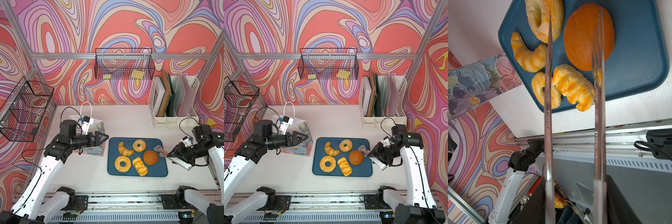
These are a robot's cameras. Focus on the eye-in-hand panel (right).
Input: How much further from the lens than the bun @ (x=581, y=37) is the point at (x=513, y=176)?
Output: 351 mm
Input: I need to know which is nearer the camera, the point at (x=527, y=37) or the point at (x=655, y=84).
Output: the point at (x=655, y=84)
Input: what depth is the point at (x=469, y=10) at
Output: 451 mm
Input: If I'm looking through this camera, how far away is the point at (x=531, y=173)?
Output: 933 mm
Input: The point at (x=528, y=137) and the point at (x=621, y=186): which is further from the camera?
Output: the point at (x=528, y=137)
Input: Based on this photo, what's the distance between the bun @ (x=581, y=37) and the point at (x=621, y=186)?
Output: 456 mm
